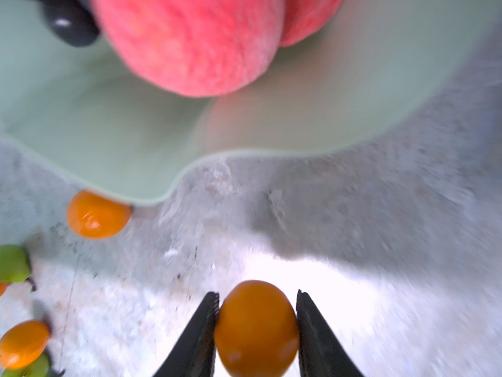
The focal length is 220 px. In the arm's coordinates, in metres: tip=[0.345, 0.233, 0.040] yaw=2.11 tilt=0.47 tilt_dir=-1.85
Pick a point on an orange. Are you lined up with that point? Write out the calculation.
Orange: pixel (257, 327)
Where the gripper would land: (253, 304)
Error right in the picture ~ 0.007 m
Error up in the picture ~ 0.006 m (measured parallel to the ground, though from here the point appears below the landing spot)
Picture right, in the arm's axes = (cos(yaw), sin(yaw)) = (cos(2.11), sin(2.11)) = (-0.513, 0.858)
Picture up, in the arm's axes = (-sin(yaw), cos(yaw)) = (-0.858, -0.513)
Move = error right * picture right + error up * picture up = 0.007 * (-0.513, 0.858) + 0.006 * (-0.858, -0.513) = (-0.009, 0.003) m
Target = tip + move = (0.345, 0.233) + (-0.009, 0.003) = (0.336, 0.236) m
Length of the move = sqrt((-0.009)**2 + 0.003**2) = 0.009 m
Lined up (within 0.02 m)? 0.009 < 0.02, so yes
